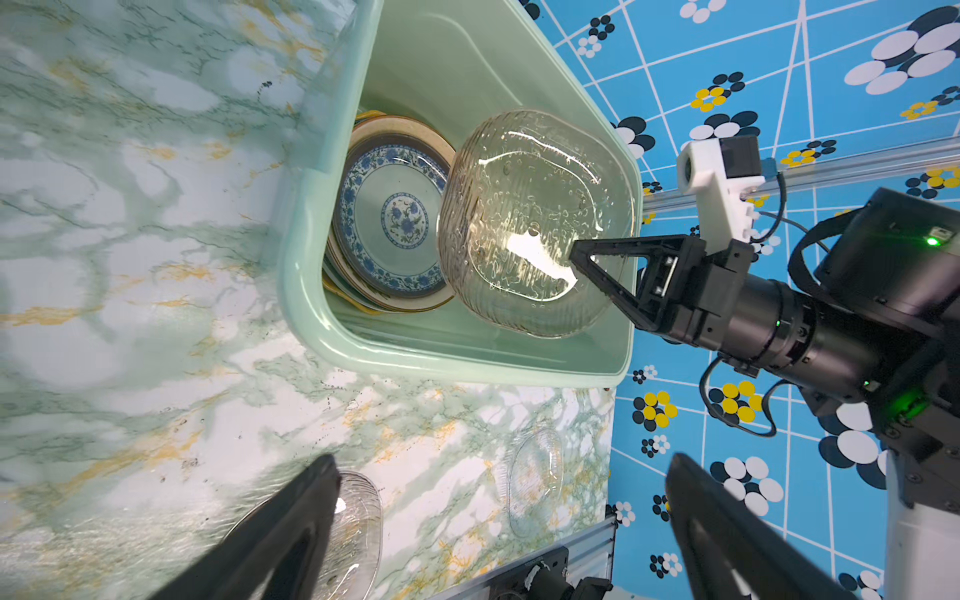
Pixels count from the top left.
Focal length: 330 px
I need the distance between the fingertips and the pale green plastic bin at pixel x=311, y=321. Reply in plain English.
Straight-line range from the fingertips to the pale green plastic bin at pixel x=311, y=321: 9.9 cm.
